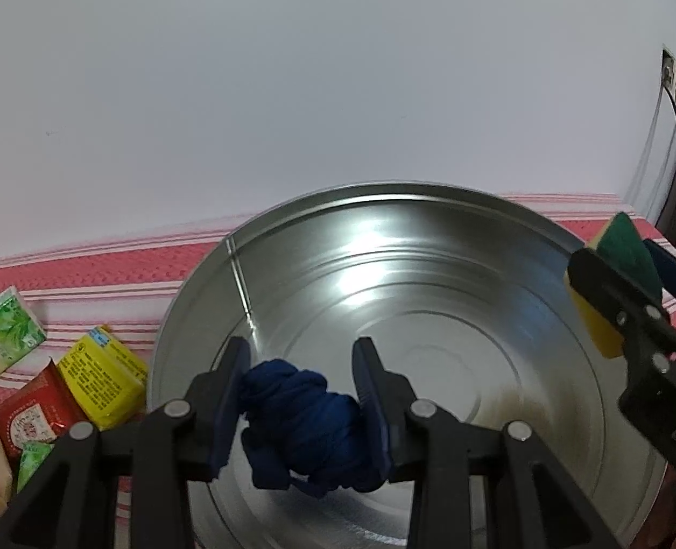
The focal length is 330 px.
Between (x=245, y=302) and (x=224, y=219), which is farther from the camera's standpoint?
(x=224, y=219)

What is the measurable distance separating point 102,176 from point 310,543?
360mm

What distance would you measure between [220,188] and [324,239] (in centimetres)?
15.4

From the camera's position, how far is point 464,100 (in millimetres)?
296

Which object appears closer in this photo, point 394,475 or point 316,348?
point 394,475

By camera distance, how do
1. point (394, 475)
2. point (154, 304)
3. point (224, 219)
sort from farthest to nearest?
point (224, 219), point (154, 304), point (394, 475)

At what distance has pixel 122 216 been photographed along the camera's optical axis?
0.306 meters

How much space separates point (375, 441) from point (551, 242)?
194 millimetres

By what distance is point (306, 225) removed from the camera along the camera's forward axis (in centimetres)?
21.8

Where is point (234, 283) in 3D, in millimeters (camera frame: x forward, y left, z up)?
(188, 60, -6)

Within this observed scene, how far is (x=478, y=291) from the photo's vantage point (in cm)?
22.0

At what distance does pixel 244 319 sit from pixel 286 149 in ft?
0.600

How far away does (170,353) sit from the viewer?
0.423 feet

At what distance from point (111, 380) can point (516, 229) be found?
0.279 metres

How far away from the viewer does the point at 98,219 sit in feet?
0.985

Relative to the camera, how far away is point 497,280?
21.7cm

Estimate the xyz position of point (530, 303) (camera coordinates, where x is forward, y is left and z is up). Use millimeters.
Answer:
(201, -134, -20)

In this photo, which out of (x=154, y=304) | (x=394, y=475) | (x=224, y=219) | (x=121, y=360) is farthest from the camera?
(x=224, y=219)

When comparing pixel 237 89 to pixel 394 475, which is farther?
pixel 237 89

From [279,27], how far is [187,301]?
235 millimetres

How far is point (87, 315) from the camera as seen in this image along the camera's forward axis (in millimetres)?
225

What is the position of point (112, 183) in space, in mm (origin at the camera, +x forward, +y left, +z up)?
(279, 232, 95)

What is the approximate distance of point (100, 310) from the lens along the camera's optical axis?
9.09 inches
